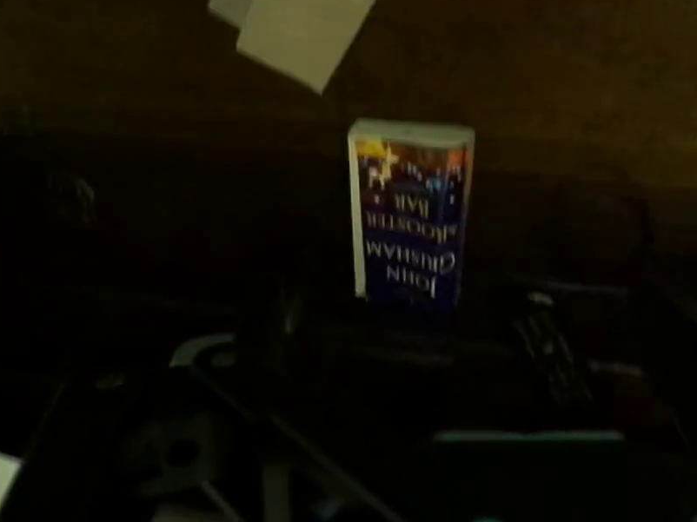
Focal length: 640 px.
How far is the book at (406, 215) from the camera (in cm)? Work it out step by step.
Actual size ≈ 10.4 cm
Edges: (352, 211), (465, 220)
Size in the image = √((465 − 352)² + (220 − 211)²) = 113 px
Depth = focal length × actual size / size in the image = 640 × 10.4 / 113 = 58.9 cm
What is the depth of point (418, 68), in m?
0.541
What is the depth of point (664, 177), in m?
0.540
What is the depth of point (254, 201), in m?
0.670
